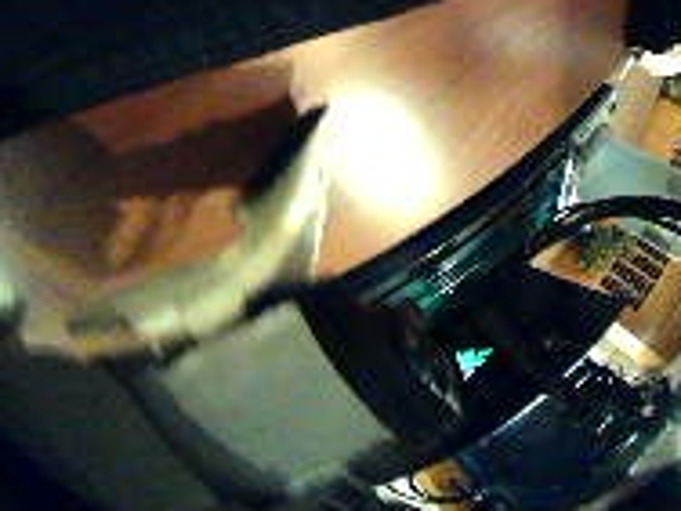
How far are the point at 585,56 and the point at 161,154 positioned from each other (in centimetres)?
17.2

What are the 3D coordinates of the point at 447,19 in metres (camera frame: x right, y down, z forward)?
(0.028, -0.053, 0.046)

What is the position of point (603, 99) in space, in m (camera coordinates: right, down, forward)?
(0.322, -0.130, 0.214)

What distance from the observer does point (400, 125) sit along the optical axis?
0.216 ft

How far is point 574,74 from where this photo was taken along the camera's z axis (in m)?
0.083

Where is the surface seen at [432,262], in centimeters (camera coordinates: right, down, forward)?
(8.0, 1.1, 25.5)

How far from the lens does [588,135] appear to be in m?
0.235

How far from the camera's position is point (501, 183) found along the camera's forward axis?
0.237m

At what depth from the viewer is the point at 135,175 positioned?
5.3 cm

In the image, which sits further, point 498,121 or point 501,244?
point 501,244

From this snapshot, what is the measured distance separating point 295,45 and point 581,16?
0.128m

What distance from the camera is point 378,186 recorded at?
3.13 inches

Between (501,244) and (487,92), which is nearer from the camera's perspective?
(487,92)

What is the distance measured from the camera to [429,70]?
56 millimetres

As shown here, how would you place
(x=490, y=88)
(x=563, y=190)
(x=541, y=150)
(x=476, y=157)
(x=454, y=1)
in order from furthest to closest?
(x=563, y=190), (x=541, y=150), (x=476, y=157), (x=490, y=88), (x=454, y=1)

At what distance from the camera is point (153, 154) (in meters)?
0.051

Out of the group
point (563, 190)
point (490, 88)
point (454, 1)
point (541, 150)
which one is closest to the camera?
point (454, 1)

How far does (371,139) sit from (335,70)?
0.071ft

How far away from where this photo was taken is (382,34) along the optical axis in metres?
0.045

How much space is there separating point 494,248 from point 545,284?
17.8 centimetres

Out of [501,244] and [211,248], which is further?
[501,244]

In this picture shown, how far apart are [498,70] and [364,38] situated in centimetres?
5.0

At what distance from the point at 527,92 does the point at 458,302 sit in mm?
321
